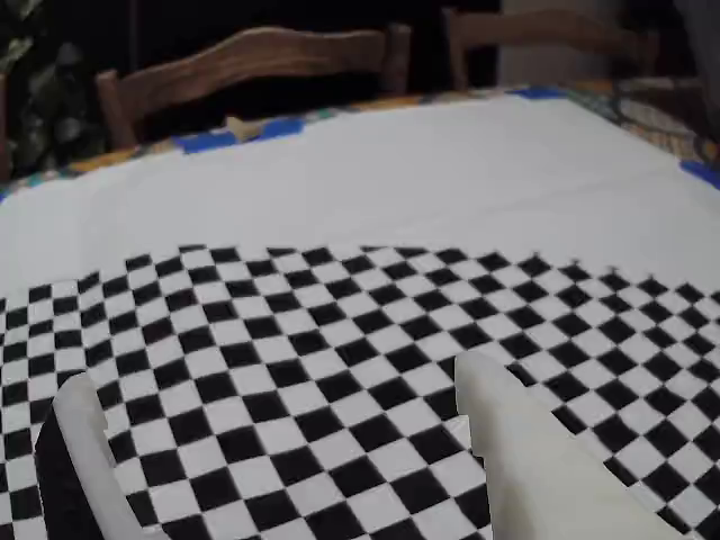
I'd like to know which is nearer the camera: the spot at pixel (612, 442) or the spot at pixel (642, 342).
spot at pixel (612, 442)
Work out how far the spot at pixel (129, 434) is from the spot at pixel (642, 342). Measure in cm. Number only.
28.5
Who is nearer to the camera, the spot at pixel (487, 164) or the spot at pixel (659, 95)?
spot at pixel (487, 164)
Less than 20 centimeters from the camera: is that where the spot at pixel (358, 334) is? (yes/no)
No
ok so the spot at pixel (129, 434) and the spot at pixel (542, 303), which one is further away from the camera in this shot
spot at pixel (542, 303)
